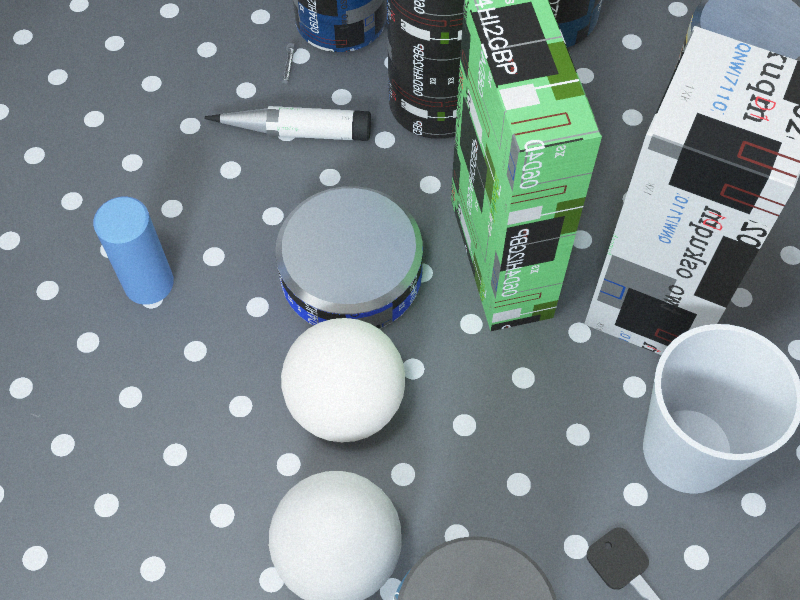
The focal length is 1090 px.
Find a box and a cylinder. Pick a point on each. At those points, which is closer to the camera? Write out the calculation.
Box: at (701, 191), depth ≈ 49.2 cm
Cylinder: at (134, 249), depth ≈ 59.3 cm
Depths: 49.2 < 59.3
Closer: box
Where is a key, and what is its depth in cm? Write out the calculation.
Location: (620, 562)
Edge pixels: (608, 585), (646, 555)
Apparent size = √((646 - 608)² + (585 - 555)²) = 48 px
Physical size ≈ 2.6 cm
Depth = focal length × physical size / apparent size = 1090 × 2.6 / 48 = 59.0 cm
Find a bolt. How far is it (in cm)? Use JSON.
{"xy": [287, 69], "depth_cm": 72.4}
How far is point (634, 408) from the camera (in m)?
0.618
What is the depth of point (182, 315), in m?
0.646
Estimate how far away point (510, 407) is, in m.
0.618
